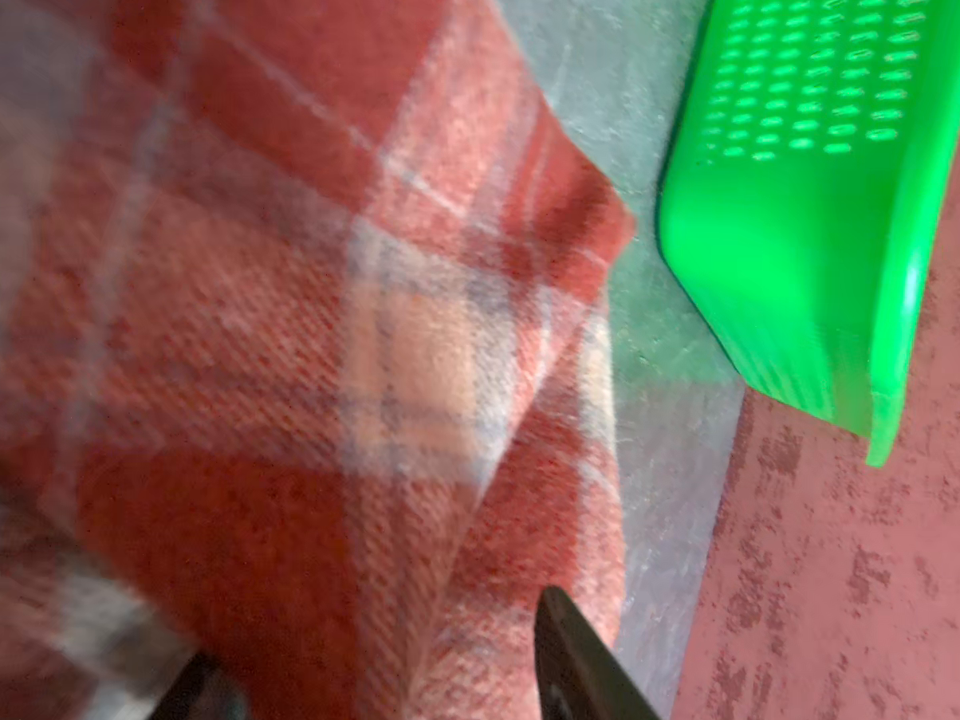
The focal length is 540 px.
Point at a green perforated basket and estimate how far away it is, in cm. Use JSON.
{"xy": [817, 131], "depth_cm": 20.3}
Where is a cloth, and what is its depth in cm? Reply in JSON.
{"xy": [159, 337], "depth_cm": 7.2}
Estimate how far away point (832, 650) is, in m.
0.456
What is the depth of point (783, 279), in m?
0.222
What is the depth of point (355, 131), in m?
0.090
